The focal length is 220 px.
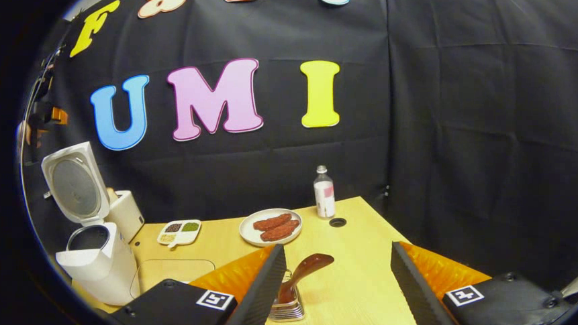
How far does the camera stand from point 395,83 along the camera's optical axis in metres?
0.843

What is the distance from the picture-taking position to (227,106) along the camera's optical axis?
0.769 metres

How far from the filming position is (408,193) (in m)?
0.877

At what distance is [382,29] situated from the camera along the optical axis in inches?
32.80

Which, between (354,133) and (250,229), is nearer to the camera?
(250,229)

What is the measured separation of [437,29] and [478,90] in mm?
350

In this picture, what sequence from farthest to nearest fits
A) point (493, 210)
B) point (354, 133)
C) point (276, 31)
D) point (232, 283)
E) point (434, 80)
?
point (354, 133), point (276, 31), point (434, 80), point (493, 210), point (232, 283)

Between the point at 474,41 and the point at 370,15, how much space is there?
58.7cm

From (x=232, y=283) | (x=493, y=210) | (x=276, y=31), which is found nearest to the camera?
(x=232, y=283)

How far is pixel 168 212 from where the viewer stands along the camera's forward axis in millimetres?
814

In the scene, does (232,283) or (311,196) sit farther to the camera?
(311,196)

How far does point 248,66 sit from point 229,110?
0.205 meters

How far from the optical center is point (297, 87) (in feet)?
2.656

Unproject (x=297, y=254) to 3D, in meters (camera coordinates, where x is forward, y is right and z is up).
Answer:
(0.519, 0.012, -0.273)

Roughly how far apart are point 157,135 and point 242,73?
17.02 inches

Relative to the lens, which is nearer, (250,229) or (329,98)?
(250,229)

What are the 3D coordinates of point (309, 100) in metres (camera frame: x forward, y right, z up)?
(0.826, 0.077, 0.283)

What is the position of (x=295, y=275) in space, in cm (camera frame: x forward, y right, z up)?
(28.0, 0.0, -18.9)

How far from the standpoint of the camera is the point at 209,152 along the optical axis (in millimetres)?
797

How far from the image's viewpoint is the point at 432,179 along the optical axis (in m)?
0.739

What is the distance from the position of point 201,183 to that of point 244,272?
786 millimetres

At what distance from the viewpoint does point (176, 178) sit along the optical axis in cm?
79.4

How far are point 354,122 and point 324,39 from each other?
0.455m
